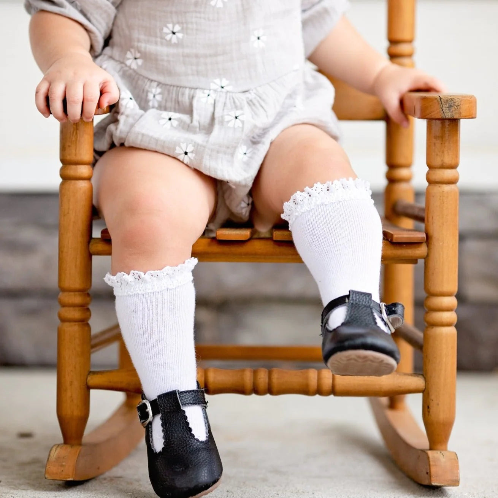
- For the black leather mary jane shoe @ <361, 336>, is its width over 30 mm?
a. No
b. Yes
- b.
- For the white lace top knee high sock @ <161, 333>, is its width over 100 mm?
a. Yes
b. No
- b.
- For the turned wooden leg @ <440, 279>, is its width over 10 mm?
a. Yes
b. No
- a.
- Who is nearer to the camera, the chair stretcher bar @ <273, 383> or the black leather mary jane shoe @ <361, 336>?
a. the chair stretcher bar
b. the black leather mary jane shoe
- b.
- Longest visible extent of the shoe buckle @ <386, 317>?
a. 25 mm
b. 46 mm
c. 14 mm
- a.
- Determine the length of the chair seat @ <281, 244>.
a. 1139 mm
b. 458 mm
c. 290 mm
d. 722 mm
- c.
